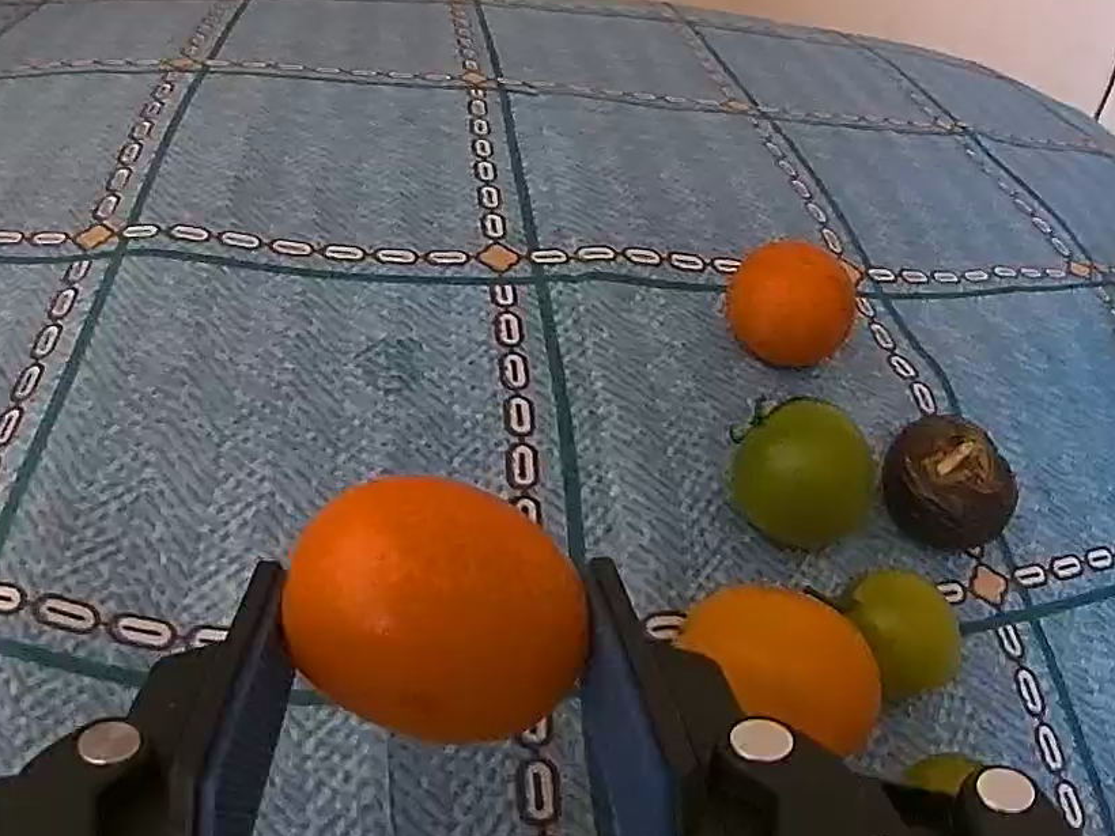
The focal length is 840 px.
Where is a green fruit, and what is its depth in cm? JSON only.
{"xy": [801, 475], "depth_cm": 17.4}
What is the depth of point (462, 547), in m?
0.102
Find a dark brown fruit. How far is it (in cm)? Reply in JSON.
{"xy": [945, 475], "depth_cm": 18.0}
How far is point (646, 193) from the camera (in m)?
0.290
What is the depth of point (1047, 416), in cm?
22.1
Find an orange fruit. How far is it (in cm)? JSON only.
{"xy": [431, 609], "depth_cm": 9.8}
